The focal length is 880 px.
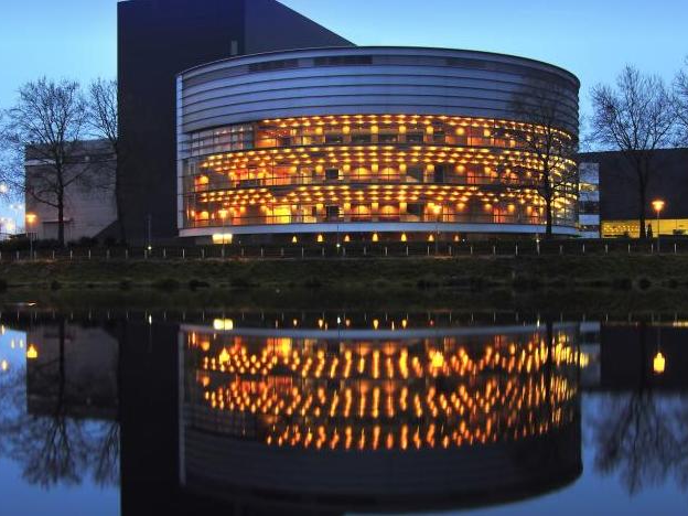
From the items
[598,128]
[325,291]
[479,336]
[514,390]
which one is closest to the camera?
[514,390]

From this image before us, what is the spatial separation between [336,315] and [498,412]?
20.6 meters

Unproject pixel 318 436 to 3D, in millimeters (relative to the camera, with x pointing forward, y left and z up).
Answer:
(11750, 346, -2387)

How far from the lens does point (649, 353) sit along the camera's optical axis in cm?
2049

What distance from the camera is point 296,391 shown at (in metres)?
15.3

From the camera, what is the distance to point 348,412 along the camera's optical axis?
13.3 meters

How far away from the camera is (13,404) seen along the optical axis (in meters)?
15.1

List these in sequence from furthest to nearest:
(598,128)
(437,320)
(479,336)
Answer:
1. (598,128)
2. (437,320)
3. (479,336)

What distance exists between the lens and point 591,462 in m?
10.5

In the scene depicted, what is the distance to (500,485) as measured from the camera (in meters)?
9.44

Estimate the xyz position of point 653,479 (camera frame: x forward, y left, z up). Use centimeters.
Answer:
(975, -348, -249)

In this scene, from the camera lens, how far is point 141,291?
57268mm

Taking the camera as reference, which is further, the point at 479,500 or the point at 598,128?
the point at 598,128

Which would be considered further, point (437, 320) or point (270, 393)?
point (437, 320)

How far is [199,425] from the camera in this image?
41.7 ft

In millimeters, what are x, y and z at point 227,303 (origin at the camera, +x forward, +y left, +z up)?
(43350, 5729, -2257)

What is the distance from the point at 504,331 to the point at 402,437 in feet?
49.9

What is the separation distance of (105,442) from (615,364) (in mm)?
11277

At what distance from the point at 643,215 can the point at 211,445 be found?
6208 cm

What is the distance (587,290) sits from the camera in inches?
2021

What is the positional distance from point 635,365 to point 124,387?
1053cm

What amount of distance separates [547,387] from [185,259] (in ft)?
172

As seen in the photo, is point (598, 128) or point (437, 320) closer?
point (437, 320)
